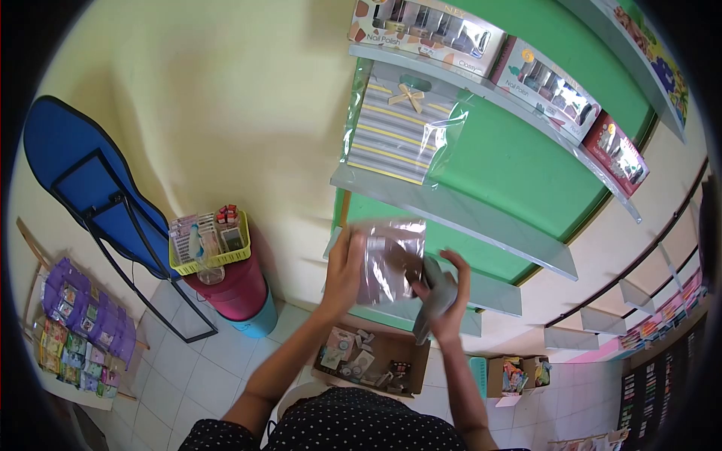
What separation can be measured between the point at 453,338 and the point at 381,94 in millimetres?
388

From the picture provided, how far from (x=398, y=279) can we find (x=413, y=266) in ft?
0.085

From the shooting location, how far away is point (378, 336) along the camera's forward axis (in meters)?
1.244

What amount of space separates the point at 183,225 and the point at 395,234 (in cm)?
68.8

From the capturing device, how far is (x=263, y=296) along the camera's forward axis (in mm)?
917

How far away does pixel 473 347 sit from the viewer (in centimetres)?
115.6

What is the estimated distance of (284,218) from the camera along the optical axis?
709 mm

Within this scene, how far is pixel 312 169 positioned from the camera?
1.707 feet

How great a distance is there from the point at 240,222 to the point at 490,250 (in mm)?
737

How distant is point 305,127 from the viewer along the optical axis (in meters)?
0.447

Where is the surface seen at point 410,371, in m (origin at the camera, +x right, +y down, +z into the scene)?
(0.269, 0.784, 1.124)

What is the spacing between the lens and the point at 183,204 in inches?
30.46

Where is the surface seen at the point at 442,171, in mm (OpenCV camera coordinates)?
(153, -118, 414)

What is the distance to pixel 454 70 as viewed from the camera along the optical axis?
0.249m

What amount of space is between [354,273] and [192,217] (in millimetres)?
642

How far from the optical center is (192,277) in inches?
23.39

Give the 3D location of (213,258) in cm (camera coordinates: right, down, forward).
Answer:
(-44.3, 7.3, 58.0)
